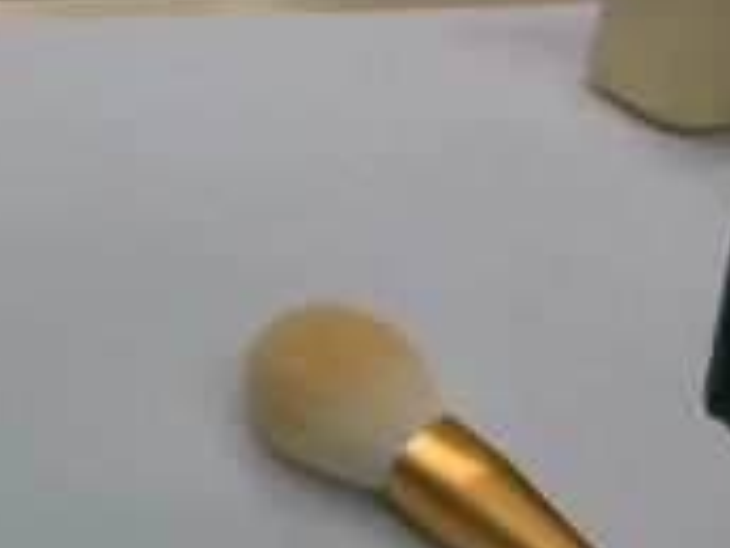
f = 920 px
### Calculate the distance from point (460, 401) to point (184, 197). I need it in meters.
0.133 m

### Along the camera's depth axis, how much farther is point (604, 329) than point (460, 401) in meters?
0.052 m

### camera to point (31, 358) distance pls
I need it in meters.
0.262 m

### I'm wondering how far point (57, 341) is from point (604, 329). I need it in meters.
0.189 m

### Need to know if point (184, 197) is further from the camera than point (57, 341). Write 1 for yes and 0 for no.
1

